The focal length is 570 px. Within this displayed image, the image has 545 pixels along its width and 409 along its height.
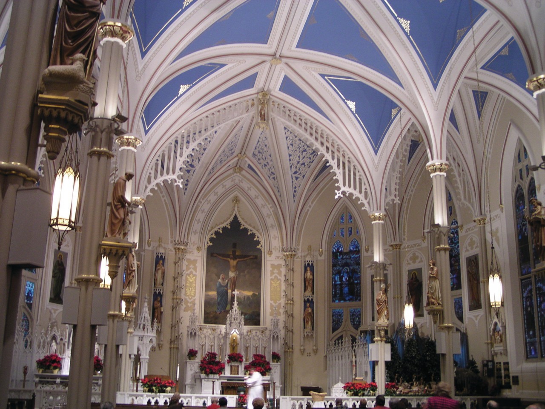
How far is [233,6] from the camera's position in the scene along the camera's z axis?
1487 centimetres

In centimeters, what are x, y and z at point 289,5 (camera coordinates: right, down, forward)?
(46, -540, 1557)

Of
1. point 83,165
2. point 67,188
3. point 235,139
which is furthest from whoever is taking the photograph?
point 235,139

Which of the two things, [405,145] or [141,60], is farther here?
[405,145]

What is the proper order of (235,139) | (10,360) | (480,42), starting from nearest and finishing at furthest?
1. (10,360)
2. (480,42)
3. (235,139)

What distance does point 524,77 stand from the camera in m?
15.9

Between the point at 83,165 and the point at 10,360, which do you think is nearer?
the point at 10,360

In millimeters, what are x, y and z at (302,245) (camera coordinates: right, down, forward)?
(1304, 1741, 24547)

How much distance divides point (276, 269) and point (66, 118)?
66.8 feet

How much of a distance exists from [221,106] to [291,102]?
2471 millimetres

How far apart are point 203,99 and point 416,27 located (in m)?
7.14

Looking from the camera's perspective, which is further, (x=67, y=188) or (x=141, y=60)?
(x=141, y=60)

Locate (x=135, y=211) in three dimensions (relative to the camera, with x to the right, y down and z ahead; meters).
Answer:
(-3.74, 0.20, 15.65)

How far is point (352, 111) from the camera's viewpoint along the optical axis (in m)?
18.9

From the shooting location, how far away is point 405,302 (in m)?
21.3

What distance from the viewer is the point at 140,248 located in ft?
74.4

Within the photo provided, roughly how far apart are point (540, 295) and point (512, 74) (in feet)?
20.4

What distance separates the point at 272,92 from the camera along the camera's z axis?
2014 cm

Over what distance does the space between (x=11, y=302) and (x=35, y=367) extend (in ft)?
50.0

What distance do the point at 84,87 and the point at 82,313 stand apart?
5031 millimetres

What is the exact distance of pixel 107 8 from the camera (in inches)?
438

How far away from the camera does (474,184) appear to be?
1862cm

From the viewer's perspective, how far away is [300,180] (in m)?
24.0
